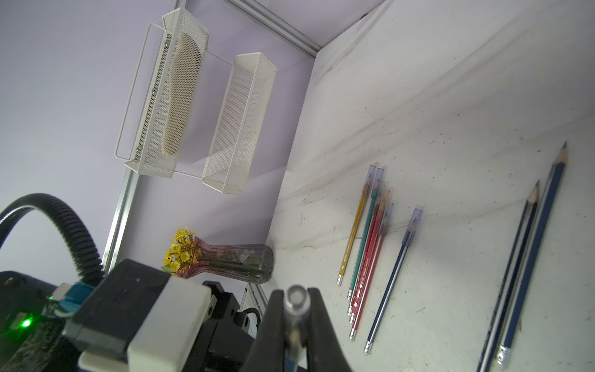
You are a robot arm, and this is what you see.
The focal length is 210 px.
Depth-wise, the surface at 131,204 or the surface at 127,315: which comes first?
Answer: Should be the surface at 127,315.
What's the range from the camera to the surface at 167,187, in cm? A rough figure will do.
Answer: Around 58 centimeters.
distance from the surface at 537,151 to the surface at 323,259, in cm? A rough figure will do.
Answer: Around 32 centimeters.
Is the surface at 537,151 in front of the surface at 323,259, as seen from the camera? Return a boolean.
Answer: true
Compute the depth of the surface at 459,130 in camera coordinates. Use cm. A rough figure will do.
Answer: Looks like 25 centimeters.
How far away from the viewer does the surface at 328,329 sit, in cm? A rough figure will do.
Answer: It's roughly 7 centimeters from the lens.
